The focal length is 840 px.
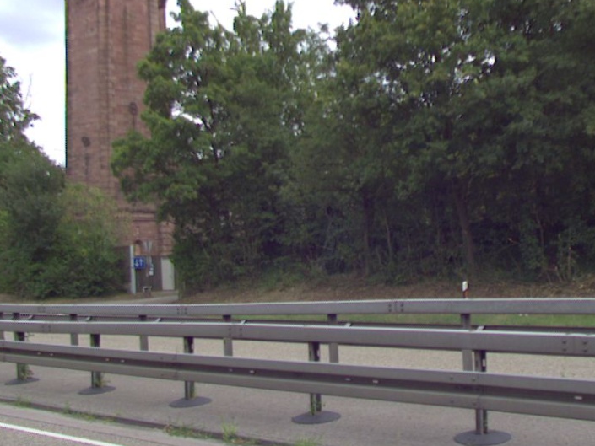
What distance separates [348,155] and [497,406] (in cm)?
2482

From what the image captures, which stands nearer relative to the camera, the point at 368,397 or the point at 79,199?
the point at 368,397

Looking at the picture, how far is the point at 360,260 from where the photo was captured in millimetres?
31444

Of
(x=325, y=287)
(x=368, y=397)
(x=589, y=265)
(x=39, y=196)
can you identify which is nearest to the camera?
(x=368, y=397)

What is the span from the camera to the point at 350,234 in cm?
3195

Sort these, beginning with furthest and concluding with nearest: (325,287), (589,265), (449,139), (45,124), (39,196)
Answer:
(45,124) → (39,196) → (325,287) → (449,139) → (589,265)

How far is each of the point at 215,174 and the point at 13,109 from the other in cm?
4053

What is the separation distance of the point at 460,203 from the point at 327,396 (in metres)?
19.8

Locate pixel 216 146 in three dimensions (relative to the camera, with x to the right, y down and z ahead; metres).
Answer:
(-3.16, -2.90, 33.51)

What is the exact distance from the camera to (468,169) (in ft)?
86.9

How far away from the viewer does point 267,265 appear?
110 feet

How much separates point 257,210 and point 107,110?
80.8ft

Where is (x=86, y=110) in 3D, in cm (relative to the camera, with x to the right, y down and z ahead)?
(-1376, -711, 5596)

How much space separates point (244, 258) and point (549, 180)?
44.0 ft

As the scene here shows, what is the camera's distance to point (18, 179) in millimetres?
45474

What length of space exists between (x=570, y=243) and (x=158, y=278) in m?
28.9

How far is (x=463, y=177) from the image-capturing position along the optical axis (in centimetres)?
2619

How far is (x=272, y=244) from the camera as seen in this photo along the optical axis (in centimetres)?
3704

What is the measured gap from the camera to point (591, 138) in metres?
22.4

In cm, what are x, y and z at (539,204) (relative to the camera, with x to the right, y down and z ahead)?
(758, -56, 2621)

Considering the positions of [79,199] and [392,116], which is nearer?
[392,116]

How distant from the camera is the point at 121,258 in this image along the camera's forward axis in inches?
1862

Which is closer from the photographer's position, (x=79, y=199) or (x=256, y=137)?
(x=256, y=137)
